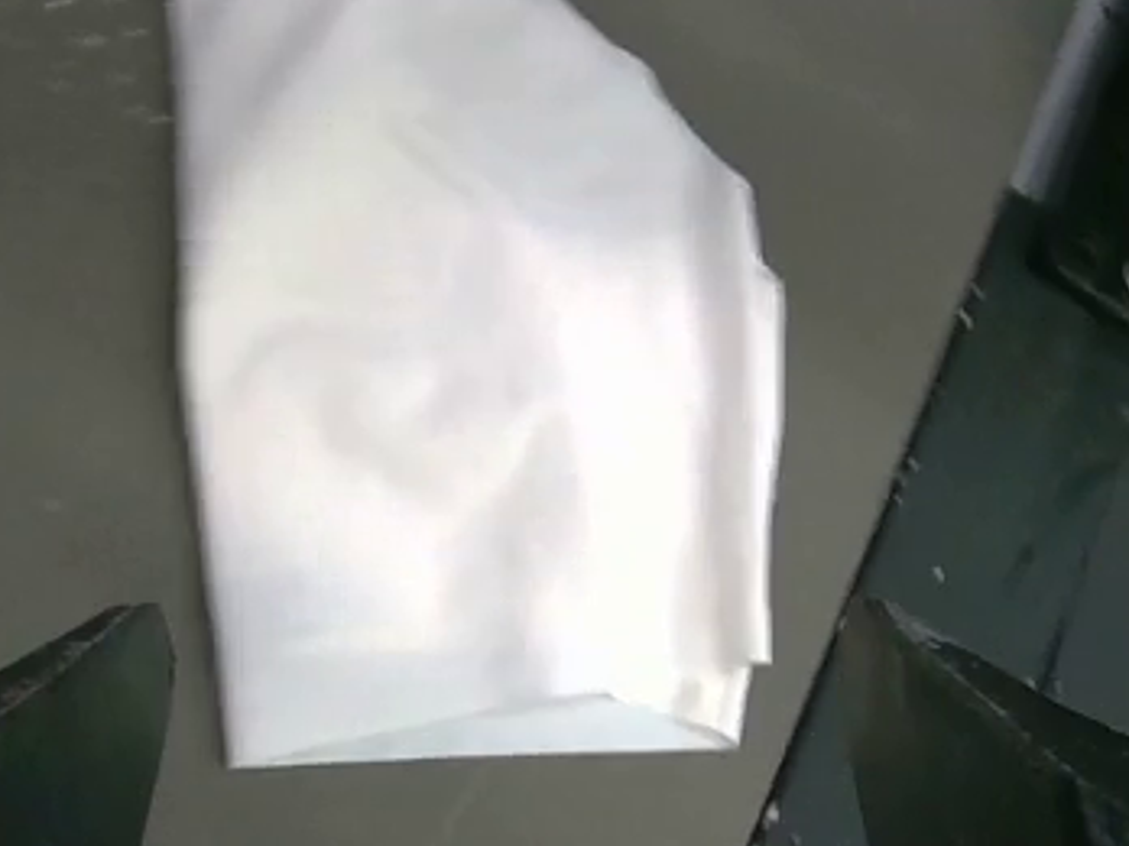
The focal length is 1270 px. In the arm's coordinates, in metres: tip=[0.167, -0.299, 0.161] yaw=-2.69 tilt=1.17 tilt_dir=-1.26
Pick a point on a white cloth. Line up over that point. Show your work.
White cloth: pixel (485, 309)
Going straight down, the gripper lands at: (302, 728)
Gap right in the picture ≈ 0.041 m
Gap up in the picture ≈ 0.105 m
Picture right, in the arm's axes = (cos(yaw), sin(yaw)) = (cos(-2.69), sin(-2.69)) = (-0.900, -0.436)
Picture up, in the arm's axes = (-sin(yaw), cos(yaw)) = (0.436, -0.900)
Move = gap right × picture right + gap up × picture up = 0.041 × (-0.900, -0.436) + 0.105 × (0.436, -0.900) = (0.009, -0.112) m
Target = tip + move = (0.167, -0.299) + (0.009, -0.112) = (0.176, -0.411) m
Length of the move = √(0.009² + (-0.112)²) = 0.112 m
Lined up before the move (within 0.02 m)? 0.112 ≥ 0.02, so no
